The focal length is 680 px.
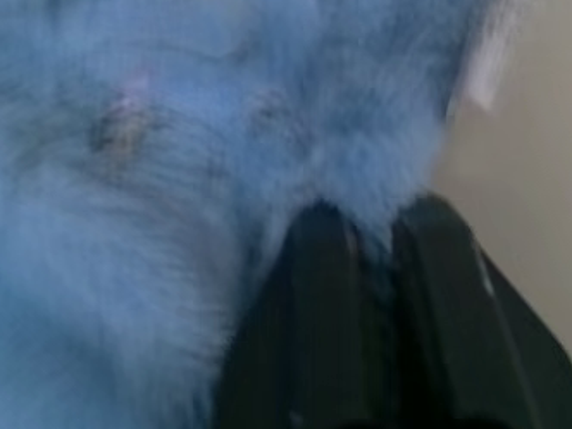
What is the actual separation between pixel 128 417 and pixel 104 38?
52 millimetres

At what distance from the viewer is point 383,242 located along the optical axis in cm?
7.7

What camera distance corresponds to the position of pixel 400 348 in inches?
2.75

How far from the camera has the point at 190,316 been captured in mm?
81

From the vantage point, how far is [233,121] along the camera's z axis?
0.093 meters

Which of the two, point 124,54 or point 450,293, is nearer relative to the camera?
point 450,293

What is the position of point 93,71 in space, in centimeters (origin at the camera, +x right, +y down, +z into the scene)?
(-2.7, -2.0, 9.6)

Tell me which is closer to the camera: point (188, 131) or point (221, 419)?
point (221, 419)

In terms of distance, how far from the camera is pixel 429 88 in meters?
0.087

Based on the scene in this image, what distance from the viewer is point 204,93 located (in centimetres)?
9.4

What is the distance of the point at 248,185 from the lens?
0.089 metres

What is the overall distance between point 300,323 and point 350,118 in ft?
0.109

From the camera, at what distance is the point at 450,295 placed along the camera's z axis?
0.066 m

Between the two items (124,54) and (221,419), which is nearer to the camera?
(221,419)

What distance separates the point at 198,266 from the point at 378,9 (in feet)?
0.140

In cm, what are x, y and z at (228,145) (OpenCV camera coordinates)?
(-0.8, -0.9, 9.2)

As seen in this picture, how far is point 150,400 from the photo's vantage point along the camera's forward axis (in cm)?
7.9

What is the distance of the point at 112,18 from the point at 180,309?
0.147ft

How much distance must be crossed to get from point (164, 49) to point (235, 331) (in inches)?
1.80

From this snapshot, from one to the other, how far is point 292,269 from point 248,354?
10mm

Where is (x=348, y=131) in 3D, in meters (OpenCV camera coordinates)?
(0.008, -0.011, 0.088)
